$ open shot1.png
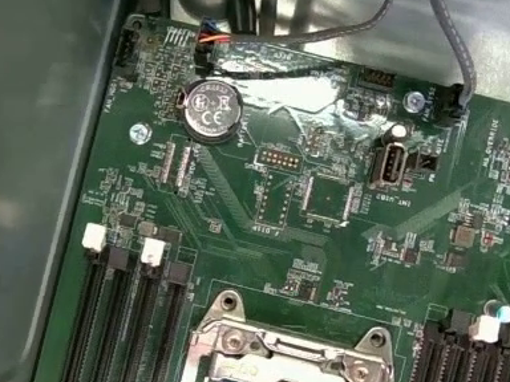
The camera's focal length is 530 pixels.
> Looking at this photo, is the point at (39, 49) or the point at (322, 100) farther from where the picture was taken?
The point at (322, 100)
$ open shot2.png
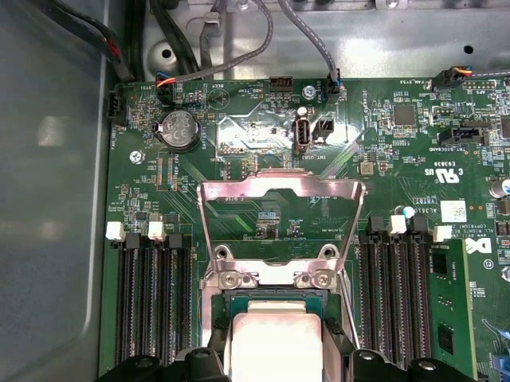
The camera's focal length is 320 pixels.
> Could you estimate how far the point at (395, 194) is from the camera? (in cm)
~16.7 cm
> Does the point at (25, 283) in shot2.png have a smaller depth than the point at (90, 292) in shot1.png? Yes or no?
Yes
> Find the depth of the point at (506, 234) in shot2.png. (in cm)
~16.2 cm
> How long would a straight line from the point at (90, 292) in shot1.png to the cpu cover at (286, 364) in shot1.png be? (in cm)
~7.4 cm
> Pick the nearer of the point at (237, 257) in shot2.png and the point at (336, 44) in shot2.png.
The point at (237, 257) in shot2.png
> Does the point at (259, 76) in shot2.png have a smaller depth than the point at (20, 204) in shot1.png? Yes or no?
No
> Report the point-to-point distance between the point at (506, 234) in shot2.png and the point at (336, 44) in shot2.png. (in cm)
~14.1 cm
